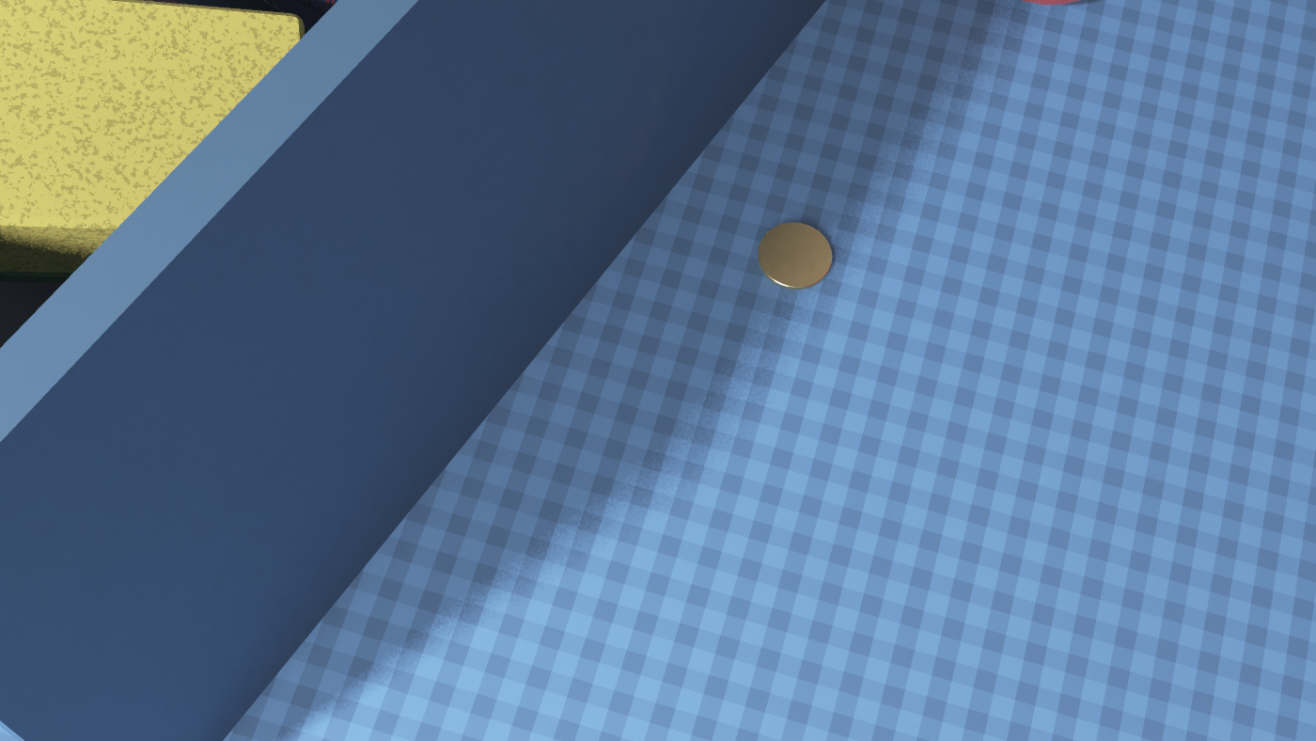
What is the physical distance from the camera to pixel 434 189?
1.359 ft

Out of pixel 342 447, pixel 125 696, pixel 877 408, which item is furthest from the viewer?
pixel 877 408

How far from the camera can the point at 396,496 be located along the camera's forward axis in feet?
1.70

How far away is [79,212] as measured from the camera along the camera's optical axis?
1.402ft

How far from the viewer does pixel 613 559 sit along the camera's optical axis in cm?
53.5

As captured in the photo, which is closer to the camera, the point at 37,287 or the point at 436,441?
the point at 436,441

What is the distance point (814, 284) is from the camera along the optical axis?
0.58 meters

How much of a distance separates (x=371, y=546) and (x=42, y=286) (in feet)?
0.47

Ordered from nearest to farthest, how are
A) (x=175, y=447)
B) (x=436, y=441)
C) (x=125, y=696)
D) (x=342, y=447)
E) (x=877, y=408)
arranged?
(x=175, y=447)
(x=125, y=696)
(x=342, y=447)
(x=436, y=441)
(x=877, y=408)

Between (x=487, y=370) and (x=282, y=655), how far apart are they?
4.06 inches

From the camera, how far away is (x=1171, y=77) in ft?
2.03

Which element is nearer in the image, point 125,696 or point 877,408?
point 125,696

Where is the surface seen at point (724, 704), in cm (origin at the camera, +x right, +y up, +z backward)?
(2.0, -9.9, -51.7)

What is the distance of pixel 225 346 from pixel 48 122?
4.20 inches

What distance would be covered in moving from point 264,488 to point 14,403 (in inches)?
4.68

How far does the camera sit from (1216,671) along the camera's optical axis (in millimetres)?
528

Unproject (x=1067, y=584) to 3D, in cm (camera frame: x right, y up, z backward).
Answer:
(12.6, -6.6, -53.8)

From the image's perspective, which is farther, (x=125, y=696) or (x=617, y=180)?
(x=617, y=180)

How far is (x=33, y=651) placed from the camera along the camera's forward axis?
1.202 feet

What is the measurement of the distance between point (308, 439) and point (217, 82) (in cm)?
9.8

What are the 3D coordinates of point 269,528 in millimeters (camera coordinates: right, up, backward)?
(-99, -40, -444)

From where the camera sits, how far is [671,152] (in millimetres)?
567

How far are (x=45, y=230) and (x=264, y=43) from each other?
7.8cm
